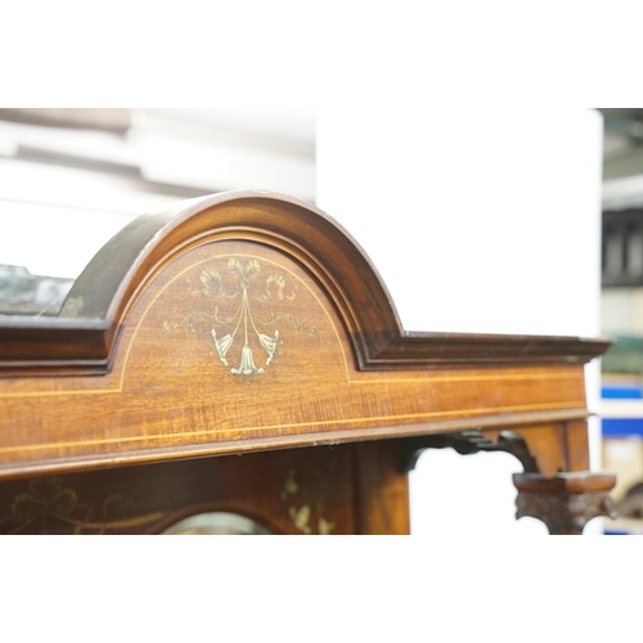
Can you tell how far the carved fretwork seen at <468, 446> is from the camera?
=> The depth is 1.46 m.
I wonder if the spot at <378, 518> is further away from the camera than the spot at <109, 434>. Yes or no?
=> Yes.
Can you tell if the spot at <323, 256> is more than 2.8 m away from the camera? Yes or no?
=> No.
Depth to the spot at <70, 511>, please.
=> The spot at <70, 511> sits about 1.27 m away.
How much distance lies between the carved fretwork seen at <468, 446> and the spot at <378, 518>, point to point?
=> Around 0.18 m.
